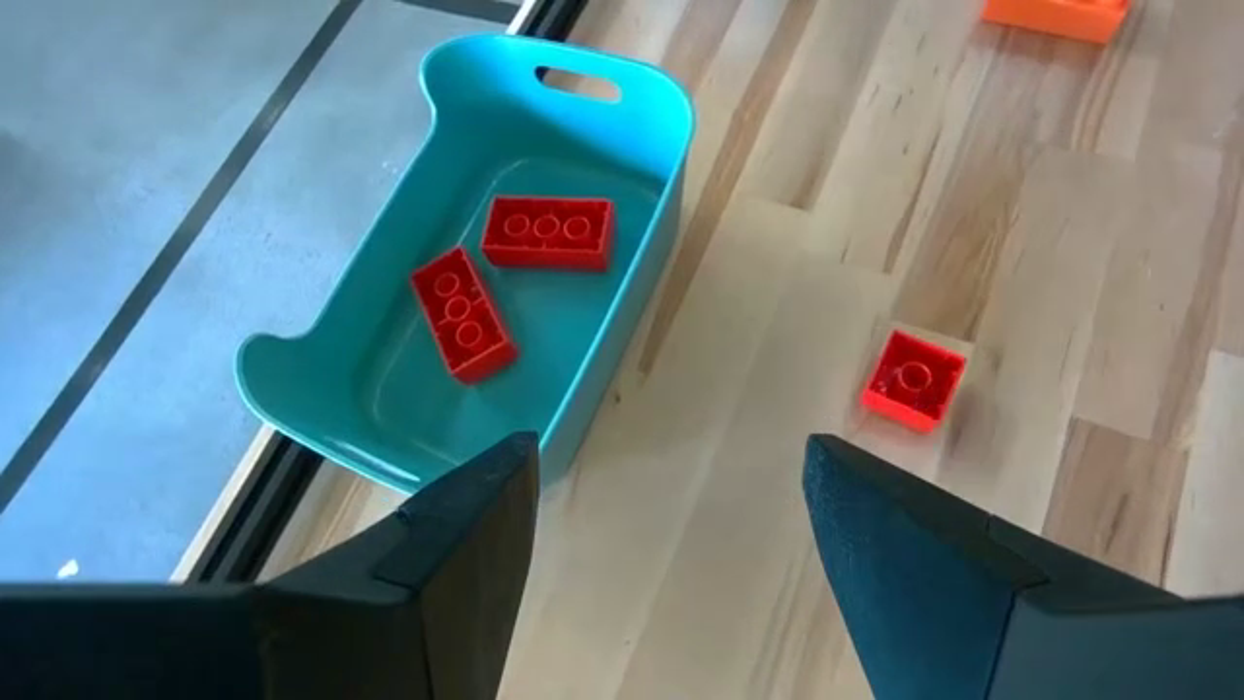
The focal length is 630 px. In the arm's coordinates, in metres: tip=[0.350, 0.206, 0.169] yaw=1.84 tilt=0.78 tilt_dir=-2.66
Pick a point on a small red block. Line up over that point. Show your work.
Small red block: at (477, 349)
Where the gripper would land: (734, 561)
Gap right in the picture ≈ -0.114 m
Gap up in the picture ≈ 0.097 m
Picture right, in the arm's axes = (cos(yaw), sin(yaw)) = (cos(1.84), sin(1.84)) = (-0.266, 0.964)
Picture up, in the arm's axes = (-sin(yaw), cos(yaw)) = (-0.964, -0.266)
Move = gap right · picture right + gap up · picture up = -0.114 · (-0.266, 0.964) + 0.097 · (-0.964, -0.266) = (-0.063, -0.136) m
New position = tip + move = (0.350, 0.206) + (-0.063, -0.136) = (0.287, 0.070) m
Length of the move = √((-0.063)² + (-0.136)²) = 0.150 m
Lined up to begin with (within 0.02 m)? 0.150 ≥ 0.02, so no
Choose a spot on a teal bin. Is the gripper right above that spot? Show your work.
Teal bin: at (352, 387)
Where the gripper would land: (734, 561)
Gap right in the picture ≈ -0.181 m
Gap up in the picture ≈ 0.083 m
Picture right, in the arm's axes = (cos(yaw), sin(yaw)) = (cos(1.84), sin(1.84)) = (-0.266, 0.964)
Picture up, in the arm's axes = (-sin(yaw), cos(yaw)) = (-0.964, -0.266)
Move = gap right · picture right + gap up · picture up = -0.181 · (-0.266, 0.964) + 0.083 · (-0.964, -0.266) = (-0.032, -0.197) m
New position = tip + move = (0.350, 0.206) + (-0.032, -0.197) = (0.318, 0.009) m
Length of the move = √((-0.032)² + (-0.197)²) = 0.200 m
Lined up (within 0.02 m)? 0.200 ≥ 0.02, so no
